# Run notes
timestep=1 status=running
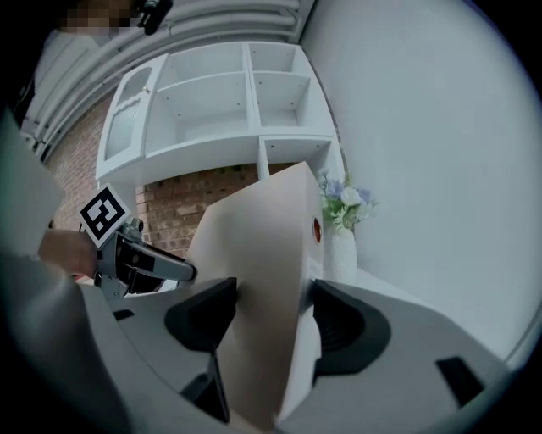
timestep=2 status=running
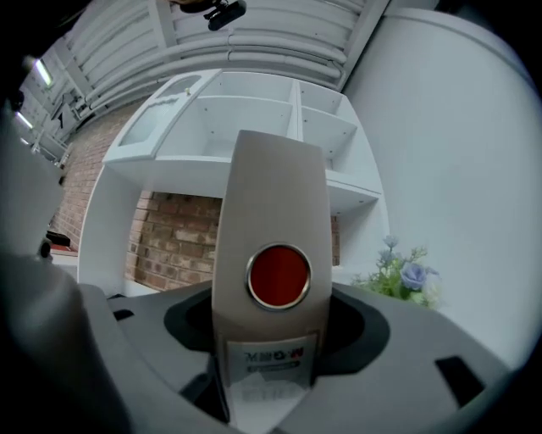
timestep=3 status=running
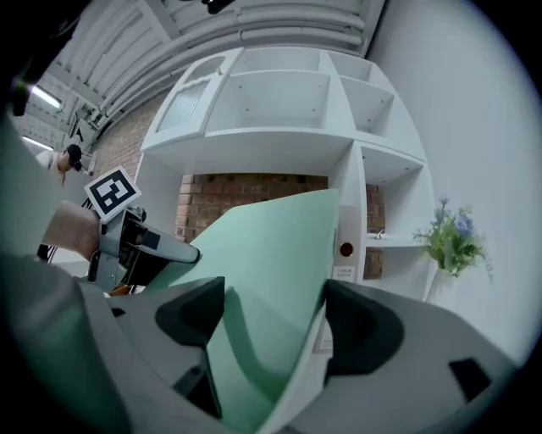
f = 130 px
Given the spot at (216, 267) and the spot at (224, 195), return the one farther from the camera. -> I'd go with the spot at (224, 195).
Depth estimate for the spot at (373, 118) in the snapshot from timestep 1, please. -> 44.3 cm, roughly.
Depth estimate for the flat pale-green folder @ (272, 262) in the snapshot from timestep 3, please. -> About 9.9 cm.
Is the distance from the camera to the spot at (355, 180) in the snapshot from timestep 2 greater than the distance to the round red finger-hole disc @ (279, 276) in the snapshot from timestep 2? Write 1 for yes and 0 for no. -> 1
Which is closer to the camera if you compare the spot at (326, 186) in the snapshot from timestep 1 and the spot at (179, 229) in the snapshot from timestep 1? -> Pretty sure it's the spot at (326, 186) in the snapshot from timestep 1.
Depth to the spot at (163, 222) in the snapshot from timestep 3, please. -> 46.4 cm or so.
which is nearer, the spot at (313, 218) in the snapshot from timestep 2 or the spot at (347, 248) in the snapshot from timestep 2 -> It looks like the spot at (313, 218) in the snapshot from timestep 2 is nearer.
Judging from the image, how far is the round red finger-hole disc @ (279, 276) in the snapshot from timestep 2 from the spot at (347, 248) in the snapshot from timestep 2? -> About 50.2 cm, straight-line.
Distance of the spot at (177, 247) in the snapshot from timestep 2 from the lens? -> Roughly 48.8 cm from the viewpoint.
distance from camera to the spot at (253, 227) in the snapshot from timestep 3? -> 13.6 cm from the camera.
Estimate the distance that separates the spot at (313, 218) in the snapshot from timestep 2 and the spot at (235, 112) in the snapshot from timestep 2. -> The distance is about 58.3 cm.
